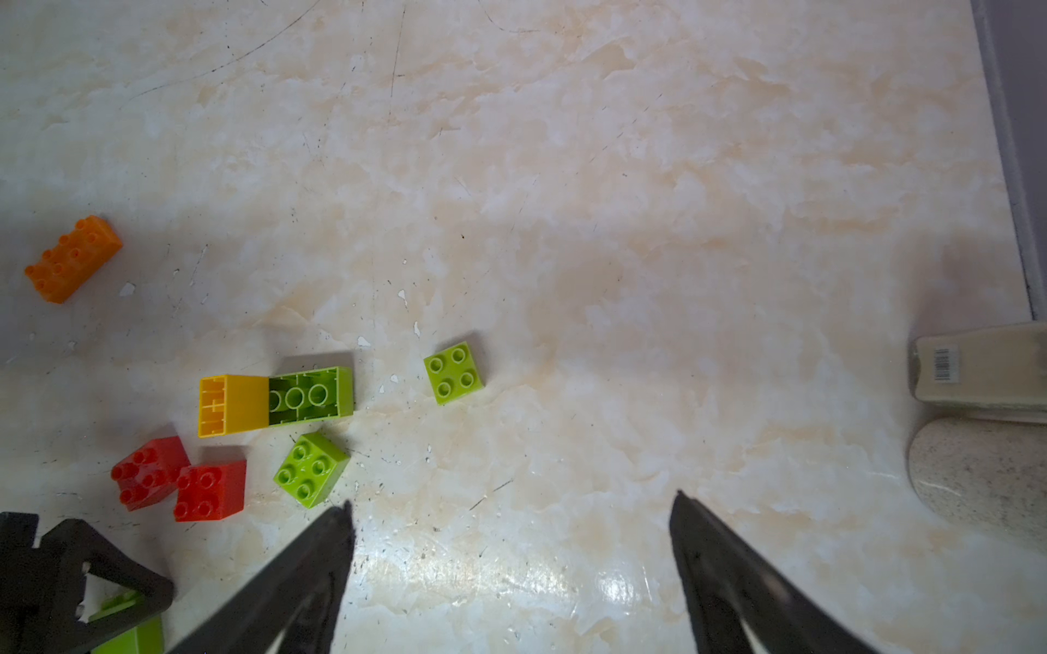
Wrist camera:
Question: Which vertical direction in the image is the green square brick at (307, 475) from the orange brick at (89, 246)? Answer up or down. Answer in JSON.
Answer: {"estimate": "down"}

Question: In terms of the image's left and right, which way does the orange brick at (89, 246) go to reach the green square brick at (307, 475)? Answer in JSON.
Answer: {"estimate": "right"}

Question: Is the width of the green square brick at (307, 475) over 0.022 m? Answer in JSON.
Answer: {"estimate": true}

